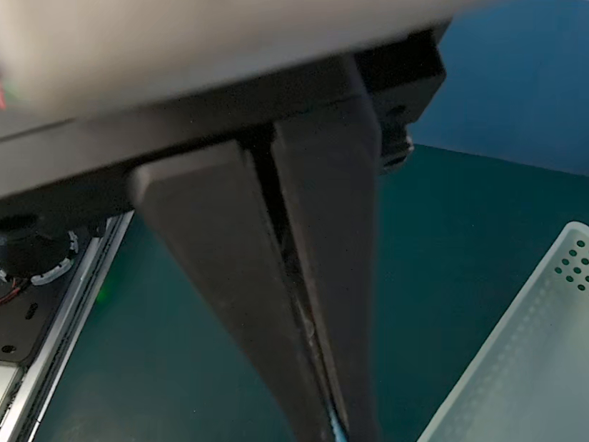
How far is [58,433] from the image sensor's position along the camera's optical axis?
1.322 ft

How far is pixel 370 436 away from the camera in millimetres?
97

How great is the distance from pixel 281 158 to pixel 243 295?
0.023m

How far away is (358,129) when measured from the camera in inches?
3.44

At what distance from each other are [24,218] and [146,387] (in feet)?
1.231

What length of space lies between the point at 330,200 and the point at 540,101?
0.637m

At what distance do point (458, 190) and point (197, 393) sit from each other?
0.404 metres

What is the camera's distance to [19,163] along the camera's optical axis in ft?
0.280

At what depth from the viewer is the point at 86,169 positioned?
0.276ft

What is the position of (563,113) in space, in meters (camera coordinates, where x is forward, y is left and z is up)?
(0.626, -0.369, 0.137)

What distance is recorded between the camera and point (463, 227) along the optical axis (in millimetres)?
584

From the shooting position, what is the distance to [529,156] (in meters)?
0.681

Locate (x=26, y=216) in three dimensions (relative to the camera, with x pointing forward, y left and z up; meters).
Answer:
(0.092, 0.047, 0.000)

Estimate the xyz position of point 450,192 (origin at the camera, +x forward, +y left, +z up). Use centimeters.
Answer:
(62.0, -21.0, 3.5)

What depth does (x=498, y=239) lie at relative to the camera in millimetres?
577

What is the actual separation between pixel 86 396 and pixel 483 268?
42.8 centimetres

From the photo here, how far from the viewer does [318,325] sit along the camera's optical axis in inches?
3.64

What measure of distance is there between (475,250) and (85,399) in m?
0.436
